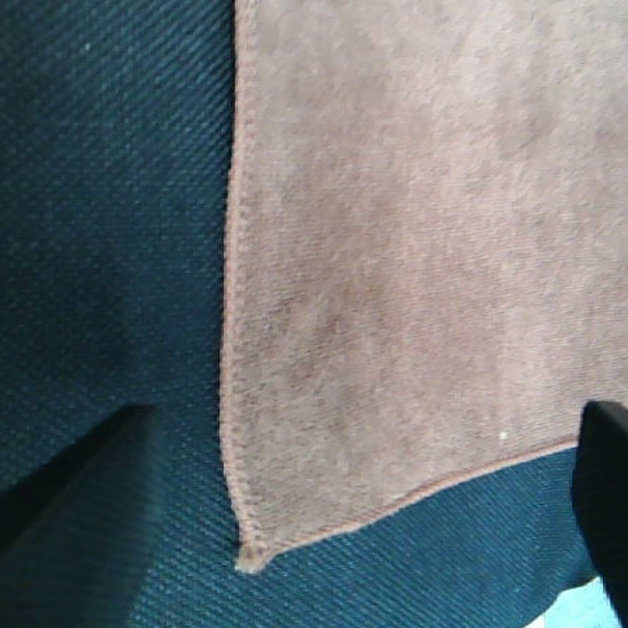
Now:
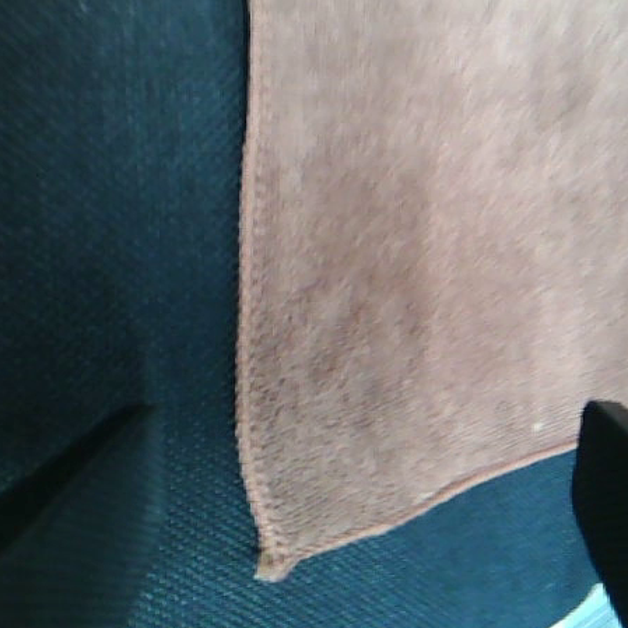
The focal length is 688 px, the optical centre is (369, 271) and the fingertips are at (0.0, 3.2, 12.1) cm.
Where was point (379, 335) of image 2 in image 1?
[353, 345]
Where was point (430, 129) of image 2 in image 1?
[401, 157]
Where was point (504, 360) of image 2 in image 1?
[471, 371]
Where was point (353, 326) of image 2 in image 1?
[329, 336]
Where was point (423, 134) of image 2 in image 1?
[394, 162]
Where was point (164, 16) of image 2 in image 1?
[159, 55]
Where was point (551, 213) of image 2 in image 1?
[516, 234]
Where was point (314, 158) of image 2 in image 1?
[293, 182]
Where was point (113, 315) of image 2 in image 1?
[109, 323]
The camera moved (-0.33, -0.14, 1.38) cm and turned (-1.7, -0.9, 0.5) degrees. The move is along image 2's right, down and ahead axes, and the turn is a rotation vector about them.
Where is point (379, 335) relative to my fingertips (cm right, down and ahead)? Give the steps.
Same point in image 1: (353, 345)
Lens distortion: small, but there's too little parallax to triangulate reliably
Depth ≈ 16.1 cm
Right of the camera = (x - centre x) × depth / focal length = (379 - 369) × 16.1 / 688 = 0.2 cm
Down from the camera = (y - centre y) × depth / focal length = (335 - 271) × 16.1 / 688 = 1.5 cm
From the fingertips = (right, down, depth) - fingertips = (0.2, 1.5, 16.1) - (0.0, 3.2, 12.1) = (0.2, -1.7, 4.0) cm
Between the fingers? no
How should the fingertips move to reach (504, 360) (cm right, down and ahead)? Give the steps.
Same point in image 1: (471, 371)
Lens distortion: small, but there's too little parallax to triangulate reliably
Depth ≈ 19.1 cm
Right of the camera = (x - centre x) × depth / focal length = (504 - 369) × 19.1 / 688 = 3.7 cm
Down from the camera = (y - centre y) × depth / focal length = (360 - 271) × 19.1 / 688 = 2.5 cm
From the fingertips = (right, down, depth) - fingertips = (3.7, 2.5, 19.1) - (0.0, 3.2, 12.1) = (3.7, -0.7, 7.0) cm
Between the fingers? no
